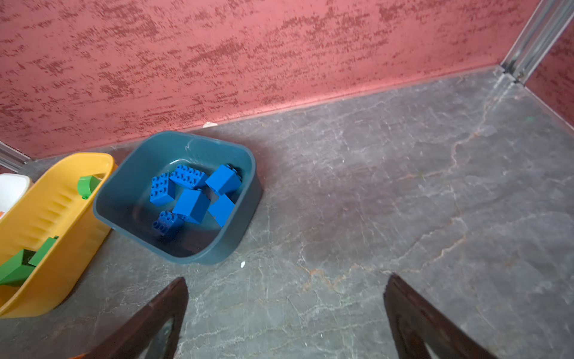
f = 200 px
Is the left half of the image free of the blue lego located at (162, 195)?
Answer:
No.
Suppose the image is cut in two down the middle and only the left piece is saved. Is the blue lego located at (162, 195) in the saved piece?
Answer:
Yes.
